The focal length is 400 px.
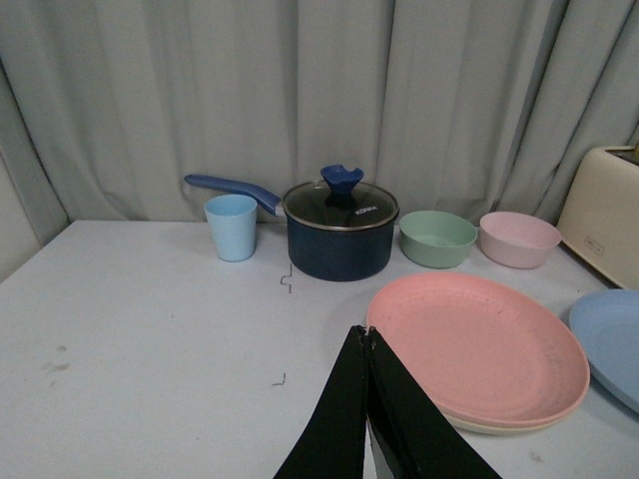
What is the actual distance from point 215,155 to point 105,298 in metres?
0.261

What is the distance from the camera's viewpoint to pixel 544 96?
584mm

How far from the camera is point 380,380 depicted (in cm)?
7.8

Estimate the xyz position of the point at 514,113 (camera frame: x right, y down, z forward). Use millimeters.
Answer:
(290, -196, 587)

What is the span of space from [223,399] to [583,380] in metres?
0.349

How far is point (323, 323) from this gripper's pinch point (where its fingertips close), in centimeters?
39.4

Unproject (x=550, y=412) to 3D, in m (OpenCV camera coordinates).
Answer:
(0.210, 0.152, 0.359)

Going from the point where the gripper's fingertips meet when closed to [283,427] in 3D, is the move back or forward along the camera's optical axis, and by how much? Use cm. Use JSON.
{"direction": "forward", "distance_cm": 26.4}

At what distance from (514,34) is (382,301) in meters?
0.408

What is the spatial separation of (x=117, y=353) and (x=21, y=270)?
0.873 ft

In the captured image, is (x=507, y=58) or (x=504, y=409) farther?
(x=507, y=58)

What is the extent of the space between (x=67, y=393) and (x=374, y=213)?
0.410m

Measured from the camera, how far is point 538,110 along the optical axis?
0.596 m

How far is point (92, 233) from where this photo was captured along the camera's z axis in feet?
2.239

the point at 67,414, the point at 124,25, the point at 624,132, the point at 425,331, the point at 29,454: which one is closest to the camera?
the point at 29,454

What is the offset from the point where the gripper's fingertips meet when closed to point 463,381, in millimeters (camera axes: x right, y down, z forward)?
(138, 118, 302)

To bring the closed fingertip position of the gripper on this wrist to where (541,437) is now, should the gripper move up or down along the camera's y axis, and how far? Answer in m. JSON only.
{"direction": "down", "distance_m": 0.153}

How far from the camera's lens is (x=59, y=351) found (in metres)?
0.444

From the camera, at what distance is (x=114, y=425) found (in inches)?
14.42

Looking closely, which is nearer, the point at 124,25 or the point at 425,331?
the point at 425,331

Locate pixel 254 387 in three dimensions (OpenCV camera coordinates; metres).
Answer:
(-0.066, 0.145, 0.405)

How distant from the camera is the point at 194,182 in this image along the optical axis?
2.079 feet

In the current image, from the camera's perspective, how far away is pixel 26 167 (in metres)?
0.597

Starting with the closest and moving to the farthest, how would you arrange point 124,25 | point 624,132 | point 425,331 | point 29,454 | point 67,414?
point 29,454
point 67,414
point 425,331
point 124,25
point 624,132

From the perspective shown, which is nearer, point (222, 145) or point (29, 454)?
point (29, 454)

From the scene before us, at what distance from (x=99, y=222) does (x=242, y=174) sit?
29.6 cm

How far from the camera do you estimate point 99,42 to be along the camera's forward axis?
52.9 centimetres
